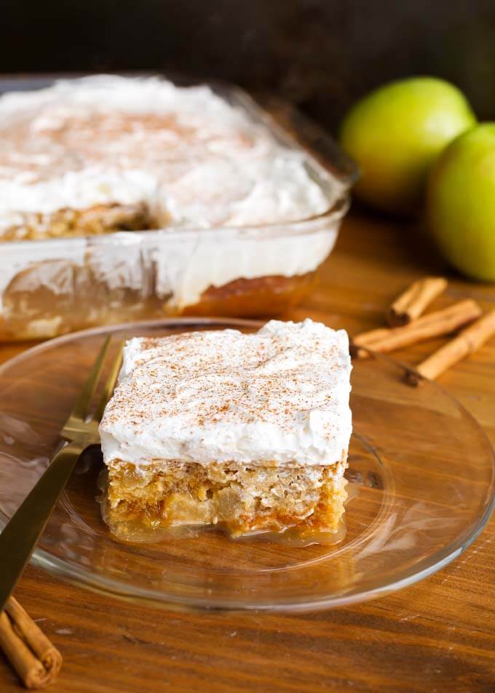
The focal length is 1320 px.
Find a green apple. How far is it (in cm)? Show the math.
Pixel: (402, 138)
Endpoints: (363, 199), (442, 80)
Apparent span = √((442 - 363)² + (199 - 80)²) = 143 px
True span ≈ 7.2 cm
Distance from the camera = focal length · true span / apparent span = 1320 · 7.2 / 143 = 66.5 cm
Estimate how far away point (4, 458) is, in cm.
44.3
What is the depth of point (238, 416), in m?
0.422
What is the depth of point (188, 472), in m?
0.426
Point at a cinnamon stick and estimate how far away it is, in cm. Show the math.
Pixel: (418, 329)
Endpoints: (354, 349), (480, 309)
Apparent span = √((480 - 354)² + (349 - 309)²) = 132 px
True span ≈ 5.7 cm
Distance from the camera = focal length · true span / apparent span = 1320 · 5.7 / 132 = 57.0 cm
